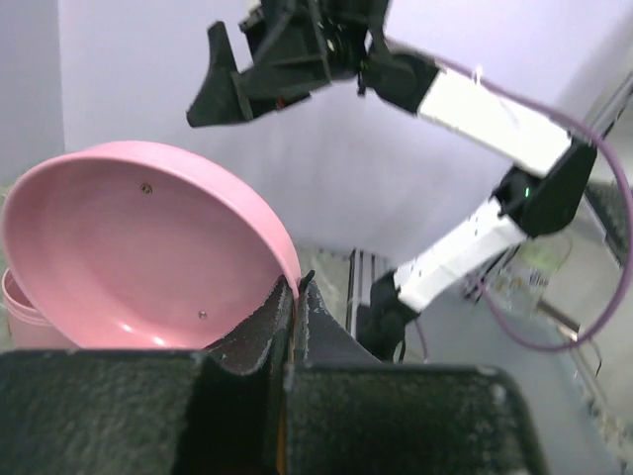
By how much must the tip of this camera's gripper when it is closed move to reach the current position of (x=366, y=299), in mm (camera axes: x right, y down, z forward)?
(113, 106, 659)

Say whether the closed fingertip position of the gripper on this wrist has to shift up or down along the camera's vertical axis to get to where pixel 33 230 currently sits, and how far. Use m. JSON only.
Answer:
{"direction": "up", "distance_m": 0.021}

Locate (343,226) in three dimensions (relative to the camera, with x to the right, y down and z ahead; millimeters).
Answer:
(67, -33, 910)

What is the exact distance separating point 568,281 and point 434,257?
587 millimetres

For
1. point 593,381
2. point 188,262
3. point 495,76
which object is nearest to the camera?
point 188,262

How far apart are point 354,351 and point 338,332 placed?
0.013m

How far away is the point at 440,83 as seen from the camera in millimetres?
404

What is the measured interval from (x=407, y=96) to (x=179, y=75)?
21.37 inches

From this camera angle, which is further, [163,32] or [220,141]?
[220,141]

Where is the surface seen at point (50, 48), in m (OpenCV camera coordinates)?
(-0.510, -0.368, 0.739)

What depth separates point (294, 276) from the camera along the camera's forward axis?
0.422ft

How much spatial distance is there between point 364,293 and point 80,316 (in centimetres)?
69.3

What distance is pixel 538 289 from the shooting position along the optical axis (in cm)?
91.3

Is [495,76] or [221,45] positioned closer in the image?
[221,45]

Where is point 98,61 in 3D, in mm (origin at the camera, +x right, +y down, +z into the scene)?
(-434, -357, 767)

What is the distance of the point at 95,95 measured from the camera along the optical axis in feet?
2.639

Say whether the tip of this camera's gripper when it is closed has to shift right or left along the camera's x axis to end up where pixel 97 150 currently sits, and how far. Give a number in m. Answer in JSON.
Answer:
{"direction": "left", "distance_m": 0.060}

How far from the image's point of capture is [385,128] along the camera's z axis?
77.7 cm

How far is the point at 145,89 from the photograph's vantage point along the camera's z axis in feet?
2.582

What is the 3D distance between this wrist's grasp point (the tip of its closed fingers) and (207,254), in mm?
38

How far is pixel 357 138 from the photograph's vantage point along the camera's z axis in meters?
0.795

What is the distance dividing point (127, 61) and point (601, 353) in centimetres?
126.8

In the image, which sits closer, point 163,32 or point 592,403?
point 163,32

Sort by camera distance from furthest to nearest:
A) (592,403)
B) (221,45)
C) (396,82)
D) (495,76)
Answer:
(592,403)
(495,76)
(396,82)
(221,45)

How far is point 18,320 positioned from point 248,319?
0.411m

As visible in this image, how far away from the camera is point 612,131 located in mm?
723

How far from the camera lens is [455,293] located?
3.095 feet
